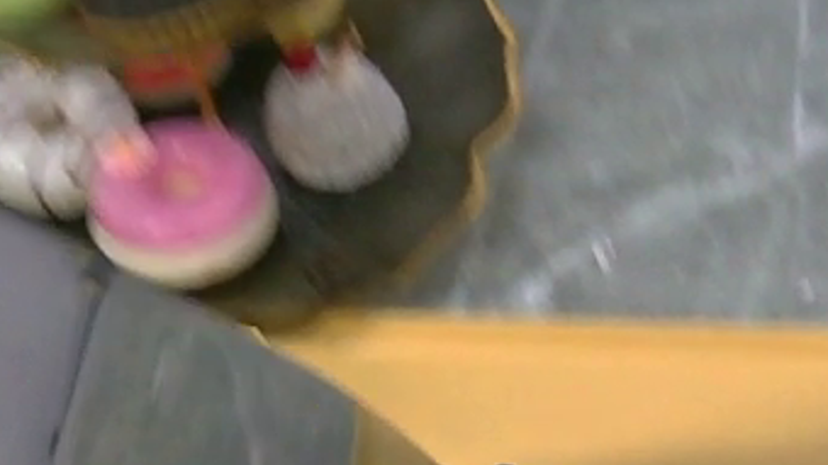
Sorting the white drizzled donut at pixel <40, 115> and the pink donut at pixel <183, 220> by pixel row counted from the top, largest first, which ends up first in the list: the pink donut at pixel <183, 220> or the white drizzled donut at pixel <40, 115>? Answer in JSON. -> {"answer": "the pink donut"}
Starting at the pink donut at pixel <183, 220> and applying the offset to the white drizzled donut at pixel <40, 115> twice, on which side of the white drizzled donut at pixel <40, 115> do you land, left or right? Answer in JSON. -> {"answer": "left"}
Would turning the camera left swing it toward or away from the pink donut at pixel <183, 220>? Answer in JSON. -> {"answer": "toward"}
If the photo were rotated 90 degrees clockwise, which would be further left: the pink donut at pixel <183, 220> or the white drizzled donut at pixel <40, 115>? Answer in JSON. -> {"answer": "the pink donut"}
